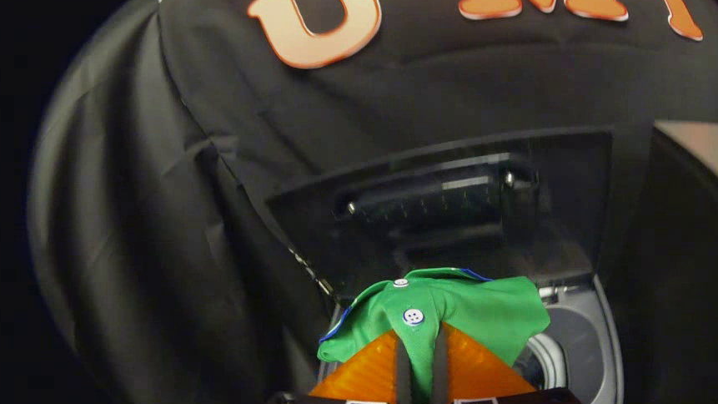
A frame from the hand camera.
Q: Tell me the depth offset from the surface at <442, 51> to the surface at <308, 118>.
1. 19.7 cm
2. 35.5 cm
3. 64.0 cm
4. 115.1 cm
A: 1
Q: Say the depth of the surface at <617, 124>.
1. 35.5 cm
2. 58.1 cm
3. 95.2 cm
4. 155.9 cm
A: 1
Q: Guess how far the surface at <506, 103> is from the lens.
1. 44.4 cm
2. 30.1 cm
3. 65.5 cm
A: 1
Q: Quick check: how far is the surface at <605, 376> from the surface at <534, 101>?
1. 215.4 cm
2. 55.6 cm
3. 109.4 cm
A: 2
